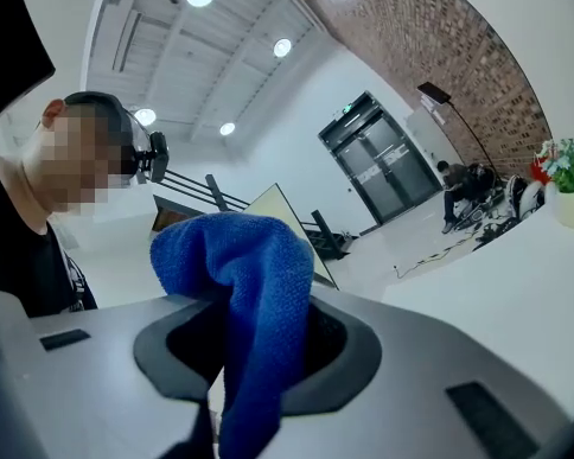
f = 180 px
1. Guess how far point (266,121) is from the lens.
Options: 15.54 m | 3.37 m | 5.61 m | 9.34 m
5.61 m
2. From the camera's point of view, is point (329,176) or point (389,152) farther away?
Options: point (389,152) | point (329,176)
point (329,176)
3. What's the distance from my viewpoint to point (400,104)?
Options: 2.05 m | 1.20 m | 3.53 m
3.53 m
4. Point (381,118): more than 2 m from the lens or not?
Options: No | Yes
Yes
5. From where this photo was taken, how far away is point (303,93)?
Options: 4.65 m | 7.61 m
4.65 m
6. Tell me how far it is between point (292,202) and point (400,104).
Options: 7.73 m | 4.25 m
4.25 m
